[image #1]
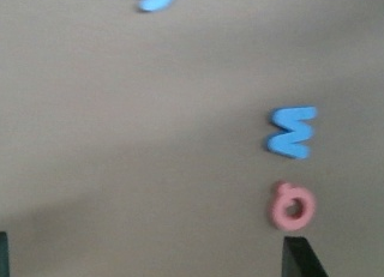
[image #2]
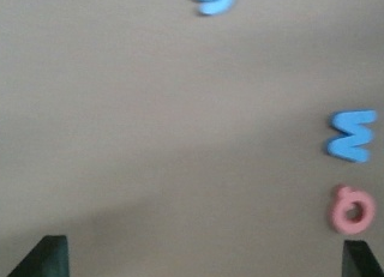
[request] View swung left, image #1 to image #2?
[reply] yes
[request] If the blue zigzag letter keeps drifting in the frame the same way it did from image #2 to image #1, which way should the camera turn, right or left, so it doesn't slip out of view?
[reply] left
